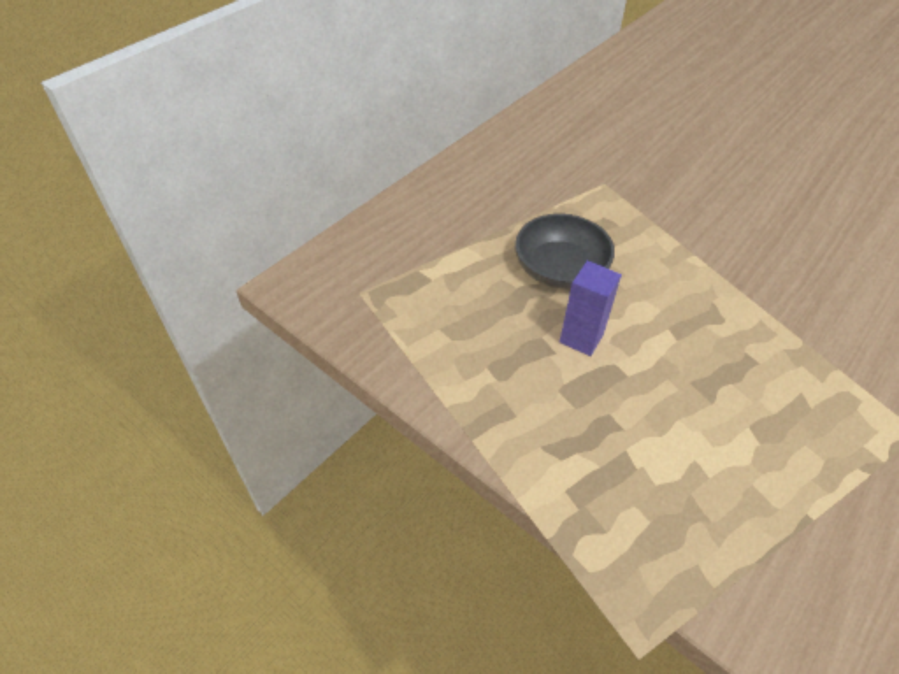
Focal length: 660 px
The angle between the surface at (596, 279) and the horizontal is 1°.
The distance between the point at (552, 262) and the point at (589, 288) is 13 cm.
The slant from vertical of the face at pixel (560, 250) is 89°.
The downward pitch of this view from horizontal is 51°.
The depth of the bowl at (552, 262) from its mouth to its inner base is 2 cm.
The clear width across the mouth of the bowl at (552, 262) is 9 cm.
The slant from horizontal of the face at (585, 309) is 90°.
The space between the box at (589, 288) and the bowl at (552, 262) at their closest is 3 cm.
